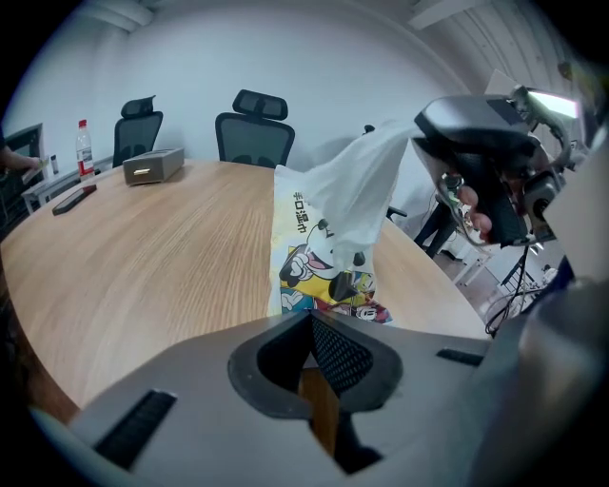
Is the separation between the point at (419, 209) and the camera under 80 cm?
no

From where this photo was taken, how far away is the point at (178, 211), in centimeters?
18.8 cm

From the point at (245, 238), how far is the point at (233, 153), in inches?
34.7 in

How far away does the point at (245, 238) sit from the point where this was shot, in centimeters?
18.1 cm

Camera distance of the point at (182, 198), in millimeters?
224 mm

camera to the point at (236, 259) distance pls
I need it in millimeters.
148 mm

